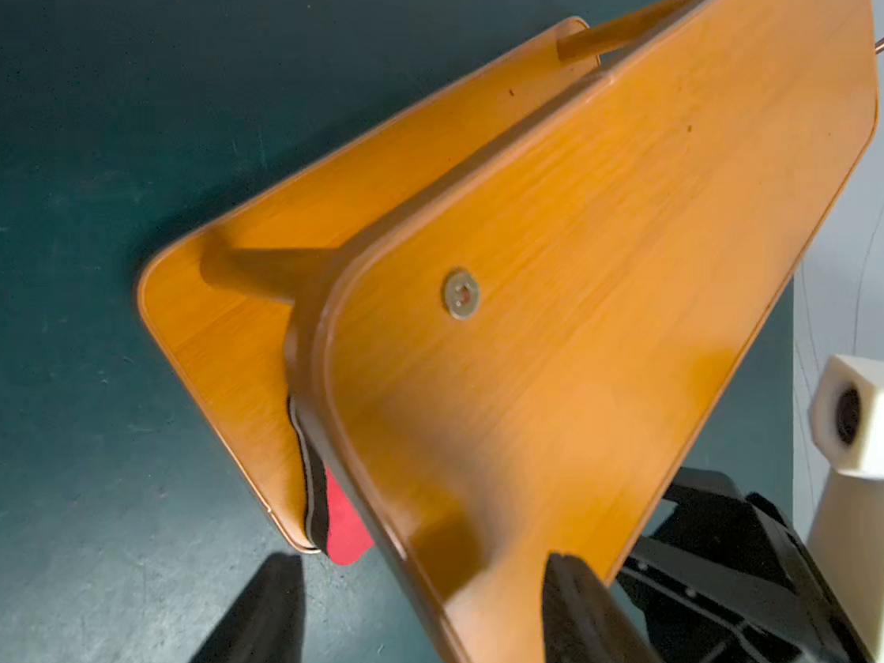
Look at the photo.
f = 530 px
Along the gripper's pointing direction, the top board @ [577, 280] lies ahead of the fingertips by 0.035 m.
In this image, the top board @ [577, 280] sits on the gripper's right.
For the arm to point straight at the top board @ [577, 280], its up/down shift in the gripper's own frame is 0.040 m up.
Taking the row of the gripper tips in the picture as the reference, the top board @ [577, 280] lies above it.
